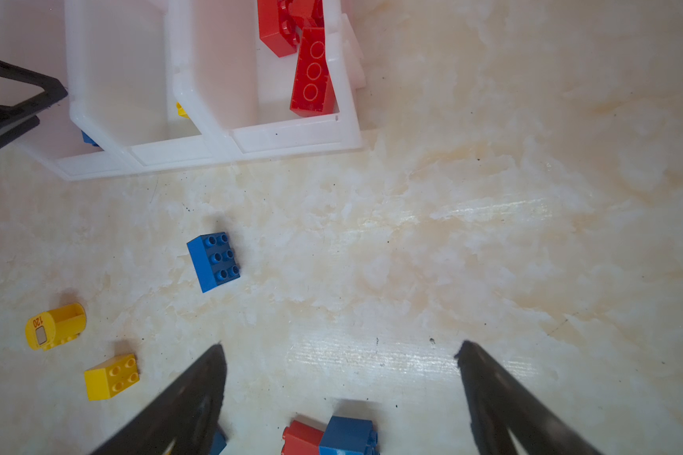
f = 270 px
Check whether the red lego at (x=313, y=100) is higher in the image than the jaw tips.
Yep.
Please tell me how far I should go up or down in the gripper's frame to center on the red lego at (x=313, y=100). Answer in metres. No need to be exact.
0.06 up
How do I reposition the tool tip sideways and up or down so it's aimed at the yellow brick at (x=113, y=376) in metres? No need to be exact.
0.26 left / 0.21 down
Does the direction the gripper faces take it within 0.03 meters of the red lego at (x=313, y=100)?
Nope.
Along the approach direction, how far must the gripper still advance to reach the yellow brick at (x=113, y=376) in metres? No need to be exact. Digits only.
0.13
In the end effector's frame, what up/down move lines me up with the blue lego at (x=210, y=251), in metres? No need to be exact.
0.06 down
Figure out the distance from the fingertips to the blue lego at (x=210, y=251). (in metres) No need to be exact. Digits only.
0.20
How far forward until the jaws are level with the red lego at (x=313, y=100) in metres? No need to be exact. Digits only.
0.17
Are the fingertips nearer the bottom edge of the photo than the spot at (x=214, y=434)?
Nope.
